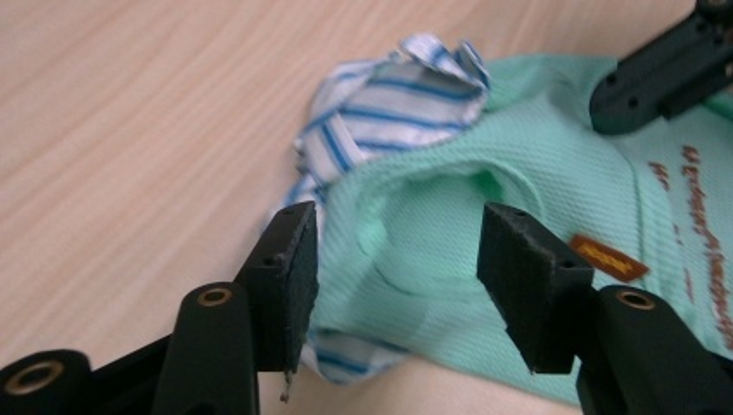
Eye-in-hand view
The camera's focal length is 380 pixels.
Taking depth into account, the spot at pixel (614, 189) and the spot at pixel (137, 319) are 18.8 cm apart.
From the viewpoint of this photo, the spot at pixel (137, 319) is 14.0 cm away.
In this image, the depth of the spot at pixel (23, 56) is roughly 17.9 cm.
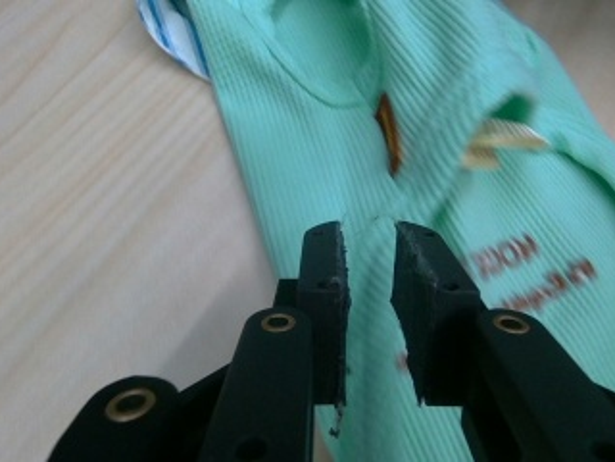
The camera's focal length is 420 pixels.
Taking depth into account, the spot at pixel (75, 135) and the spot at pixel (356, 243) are 11.7 cm apart.
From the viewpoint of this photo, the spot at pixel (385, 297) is 12.0 cm away.
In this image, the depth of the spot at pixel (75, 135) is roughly 16.5 cm.
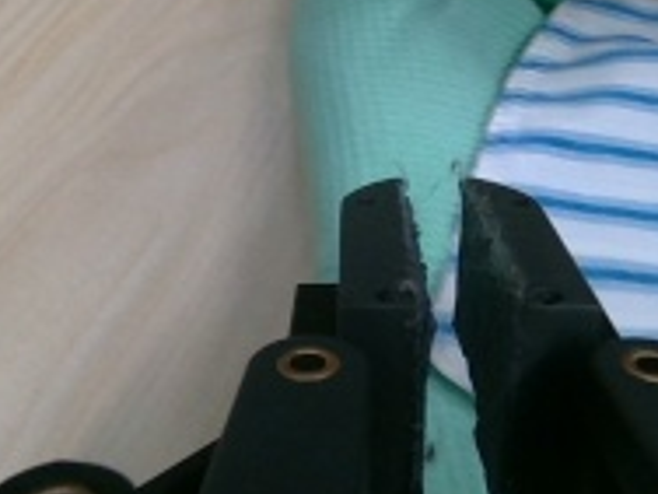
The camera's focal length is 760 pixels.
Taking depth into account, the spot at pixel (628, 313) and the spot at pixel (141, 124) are 13.0 cm apart.
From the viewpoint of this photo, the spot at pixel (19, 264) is 18.3 cm away.
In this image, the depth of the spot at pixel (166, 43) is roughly 21.0 cm.
